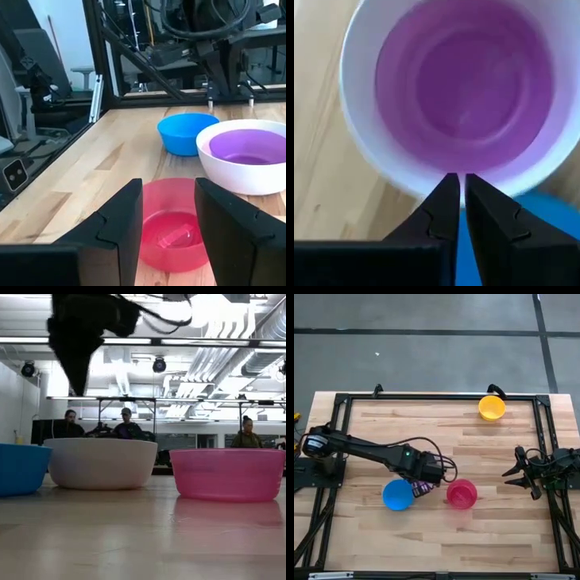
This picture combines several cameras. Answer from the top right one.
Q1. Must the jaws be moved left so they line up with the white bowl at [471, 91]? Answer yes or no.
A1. no

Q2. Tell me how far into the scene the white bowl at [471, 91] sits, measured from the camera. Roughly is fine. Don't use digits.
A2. two hundred sixteen millimetres

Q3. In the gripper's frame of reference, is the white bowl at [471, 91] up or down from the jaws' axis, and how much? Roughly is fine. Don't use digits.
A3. twenty-two millimetres up

